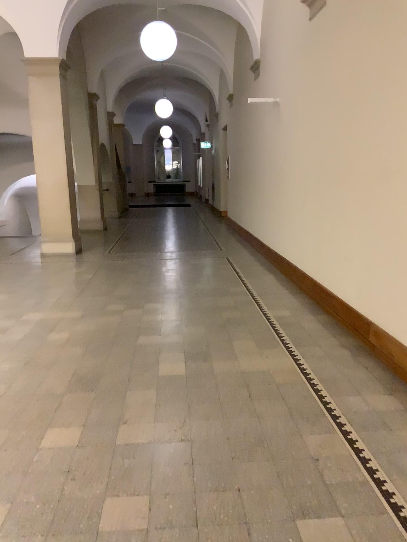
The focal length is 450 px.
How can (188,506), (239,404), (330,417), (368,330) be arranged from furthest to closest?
1. (368,330)
2. (239,404)
3. (330,417)
4. (188,506)

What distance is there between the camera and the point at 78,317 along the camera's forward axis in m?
4.41

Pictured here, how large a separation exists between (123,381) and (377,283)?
2.02m

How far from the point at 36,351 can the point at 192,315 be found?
1.52m

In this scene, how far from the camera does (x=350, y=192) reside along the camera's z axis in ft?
13.0

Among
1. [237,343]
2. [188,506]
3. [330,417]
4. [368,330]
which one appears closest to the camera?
[188,506]

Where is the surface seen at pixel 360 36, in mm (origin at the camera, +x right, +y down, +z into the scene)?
(1284, -1867, 3684)

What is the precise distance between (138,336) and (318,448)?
2001 millimetres

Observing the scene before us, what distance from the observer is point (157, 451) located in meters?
2.33

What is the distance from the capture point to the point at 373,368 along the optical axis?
320cm

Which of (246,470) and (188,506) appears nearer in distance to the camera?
(188,506)

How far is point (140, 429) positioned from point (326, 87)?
3687mm

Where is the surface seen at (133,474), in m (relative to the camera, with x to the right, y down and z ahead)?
(-0.33, 0.99, 2.14)

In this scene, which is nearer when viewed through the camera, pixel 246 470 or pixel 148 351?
pixel 246 470

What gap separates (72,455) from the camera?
7.52 feet

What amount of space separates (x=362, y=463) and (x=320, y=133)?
348 centimetres

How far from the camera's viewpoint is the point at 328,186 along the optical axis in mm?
4500

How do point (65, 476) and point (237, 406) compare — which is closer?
point (65, 476)

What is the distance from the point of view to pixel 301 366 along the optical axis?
329 centimetres

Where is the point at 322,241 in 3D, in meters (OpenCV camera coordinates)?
(1.25, -0.25, 4.74)

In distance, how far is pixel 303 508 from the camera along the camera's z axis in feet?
6.29

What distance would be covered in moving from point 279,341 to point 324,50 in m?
2.94

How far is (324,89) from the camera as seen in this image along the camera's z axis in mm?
4555
